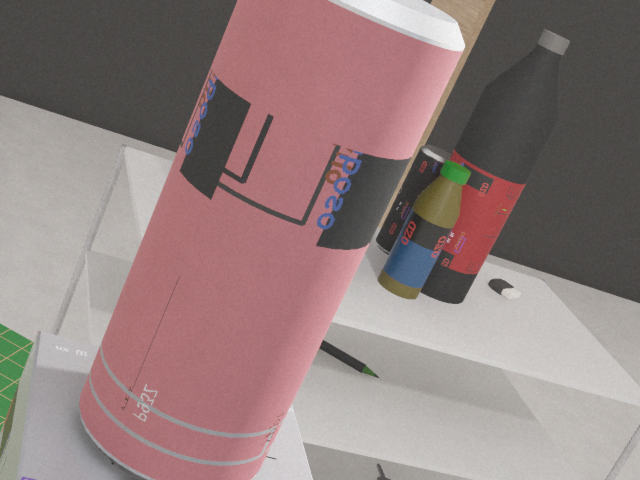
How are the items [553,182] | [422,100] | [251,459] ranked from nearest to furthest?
[422,100] < [251,459] < [553,182]

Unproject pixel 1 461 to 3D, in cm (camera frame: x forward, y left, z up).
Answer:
(27.8, 9.0, -6.2)

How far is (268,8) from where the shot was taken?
8.40 inches

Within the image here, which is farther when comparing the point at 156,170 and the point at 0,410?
the point at 156,170

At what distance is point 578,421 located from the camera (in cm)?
282.2

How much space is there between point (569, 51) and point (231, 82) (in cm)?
363.4

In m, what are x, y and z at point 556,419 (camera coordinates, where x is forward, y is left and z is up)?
(2.769, -0.664, -0.504)

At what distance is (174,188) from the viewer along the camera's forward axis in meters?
0.234

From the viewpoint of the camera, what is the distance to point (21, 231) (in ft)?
7.971

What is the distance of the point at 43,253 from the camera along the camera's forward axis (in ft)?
7.788

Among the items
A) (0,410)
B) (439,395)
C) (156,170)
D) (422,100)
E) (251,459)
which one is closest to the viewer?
(422,100)

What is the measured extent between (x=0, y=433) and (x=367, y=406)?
83.3 cm

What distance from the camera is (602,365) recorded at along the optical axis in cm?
114.0

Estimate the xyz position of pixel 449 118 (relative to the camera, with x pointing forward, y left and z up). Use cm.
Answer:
(367.1, -48.2, 45.2)

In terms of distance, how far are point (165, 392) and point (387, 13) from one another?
104mm

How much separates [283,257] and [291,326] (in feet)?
0.064

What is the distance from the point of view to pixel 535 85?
40.67 inches

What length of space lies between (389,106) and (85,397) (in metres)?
0.112

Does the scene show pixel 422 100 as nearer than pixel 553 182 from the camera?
Yes

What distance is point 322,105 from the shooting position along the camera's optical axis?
0.213 metres

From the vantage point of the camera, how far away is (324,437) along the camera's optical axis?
101.5 cm

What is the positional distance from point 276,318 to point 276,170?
0.037 m

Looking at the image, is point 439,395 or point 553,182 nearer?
point 439,395
